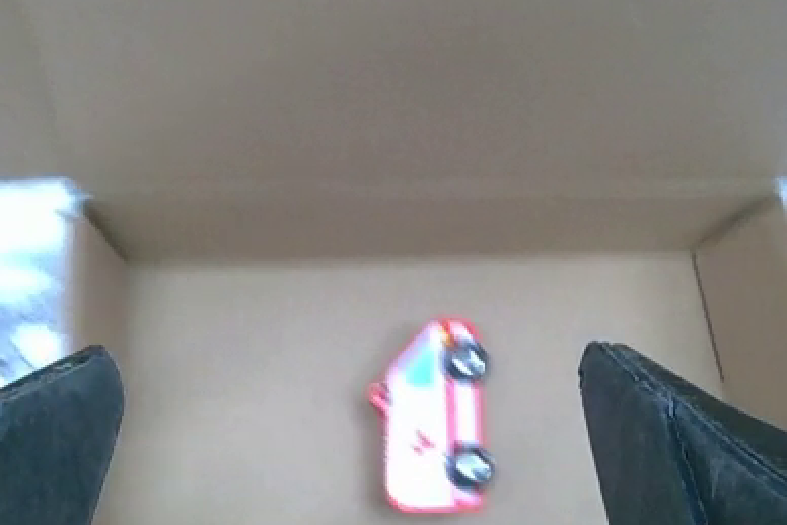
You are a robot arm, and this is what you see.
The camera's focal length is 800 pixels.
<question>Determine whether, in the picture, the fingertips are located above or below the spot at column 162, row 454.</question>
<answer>above</answer>
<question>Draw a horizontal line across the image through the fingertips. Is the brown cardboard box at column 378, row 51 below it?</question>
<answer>no</answer>
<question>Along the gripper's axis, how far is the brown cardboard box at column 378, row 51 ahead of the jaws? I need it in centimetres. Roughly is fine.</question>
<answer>10</answer>
